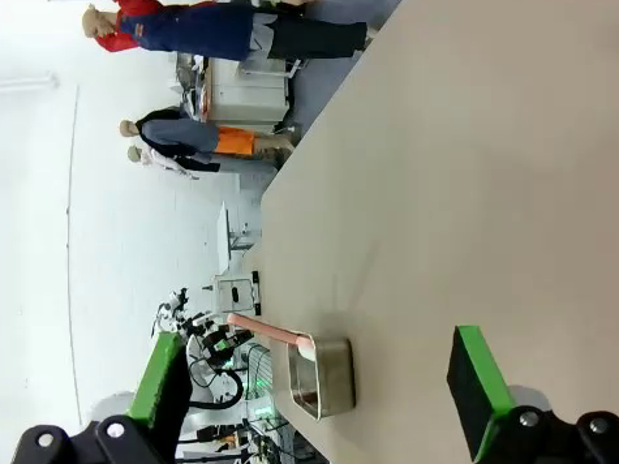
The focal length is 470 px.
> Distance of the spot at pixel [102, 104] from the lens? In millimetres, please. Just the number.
4883
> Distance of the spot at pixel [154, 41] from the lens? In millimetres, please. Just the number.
2313
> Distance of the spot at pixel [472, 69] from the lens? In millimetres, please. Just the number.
368
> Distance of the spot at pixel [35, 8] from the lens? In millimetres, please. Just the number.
3969
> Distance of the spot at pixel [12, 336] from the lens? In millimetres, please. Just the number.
4232
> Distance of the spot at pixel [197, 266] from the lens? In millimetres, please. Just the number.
5000
